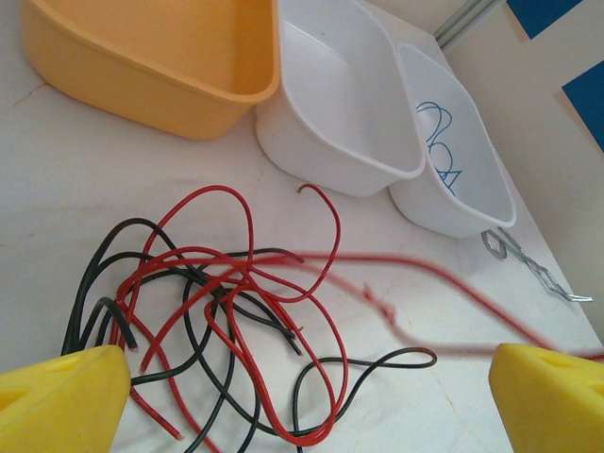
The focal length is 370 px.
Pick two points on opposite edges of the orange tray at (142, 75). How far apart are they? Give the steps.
True span ≈ 15.4 cm
Opposite edges: (35, 69), (279, 69)
Apparent span = 279 - 35 = 244 px
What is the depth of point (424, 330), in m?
0.345
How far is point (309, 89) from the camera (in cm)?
40.1
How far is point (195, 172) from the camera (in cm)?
27.2
